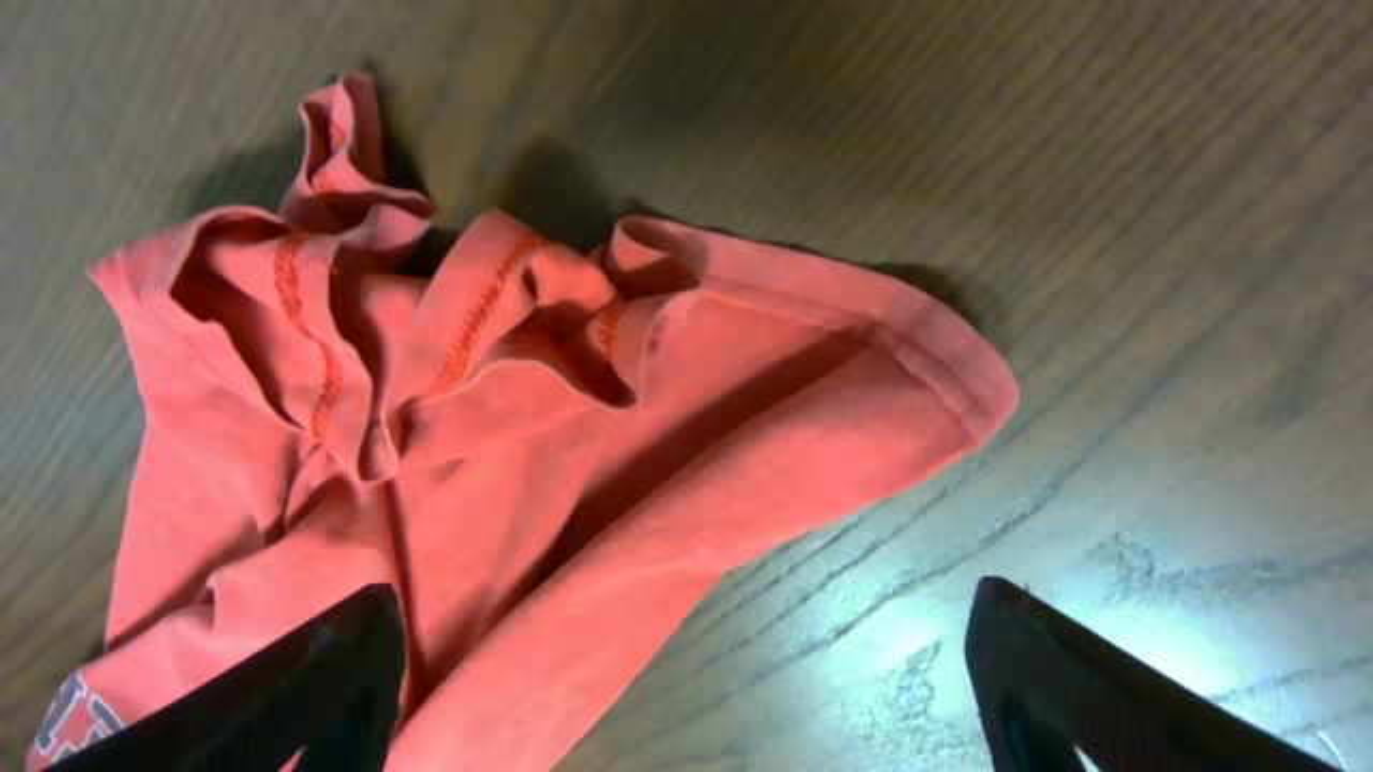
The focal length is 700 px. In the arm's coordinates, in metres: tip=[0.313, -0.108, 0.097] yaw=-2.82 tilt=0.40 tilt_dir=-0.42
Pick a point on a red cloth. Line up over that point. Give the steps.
Red cloth: at (526, 436)
Where the gripper would land: (787, 459)
Error right in the image ≈ -0.082 m
Error up in the image ≈ -0.002 m
Image right, in the arm's axes = (cos(yaw), sin(yaw)) = (cos(-2.82), sin(-2.82)) = (-0.949, -0.316)
Image up, in the arm's axes = (-sin(yaw), cos(yaw)) = (0.316, -0.949)
Move = error right × image right + error up × image up = -0.082 × (-0.949, -0.316) + (-0.002) × (0.316, -0.949) = (0.077, 0.028) m
Goal = tip + move = (0.313, -0.108) + (0.077, 0.028) = (0.390, -0.080) m
Length of the move = √(0.077² + 0.028²) = 0.082 m
Lined up before moving (within 0.02 m)? 0.082 ≥ 0.02, so no
